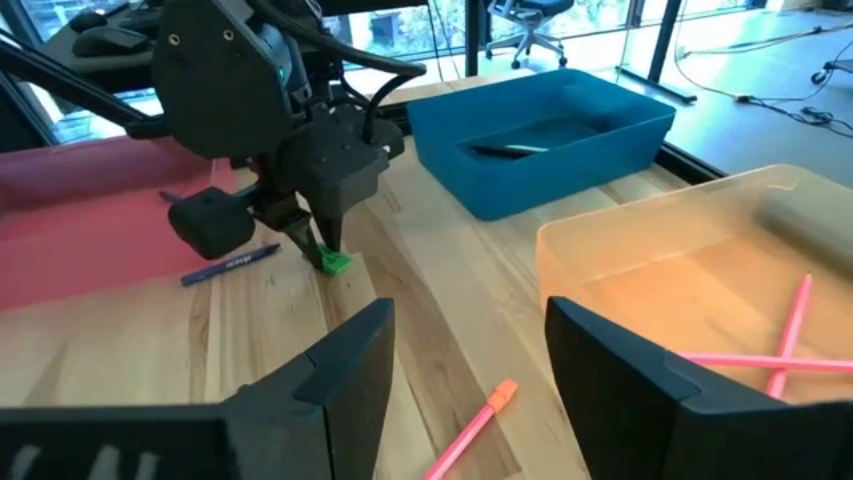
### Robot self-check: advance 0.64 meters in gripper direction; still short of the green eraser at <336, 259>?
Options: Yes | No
No

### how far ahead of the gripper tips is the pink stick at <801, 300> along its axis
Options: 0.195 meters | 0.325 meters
0.195 meters

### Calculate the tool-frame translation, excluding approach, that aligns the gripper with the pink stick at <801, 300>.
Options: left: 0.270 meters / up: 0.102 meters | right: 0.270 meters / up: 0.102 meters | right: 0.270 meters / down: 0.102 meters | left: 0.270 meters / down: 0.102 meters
right: 0.270 meters / down: 0.102 meters

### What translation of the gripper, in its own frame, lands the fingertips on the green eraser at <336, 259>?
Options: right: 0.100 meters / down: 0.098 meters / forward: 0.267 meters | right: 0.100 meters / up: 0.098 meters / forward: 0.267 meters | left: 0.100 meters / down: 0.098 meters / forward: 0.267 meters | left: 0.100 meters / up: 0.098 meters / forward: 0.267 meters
left: 0.100 meters / down: 0.098 meters / forward: 0.267 meters

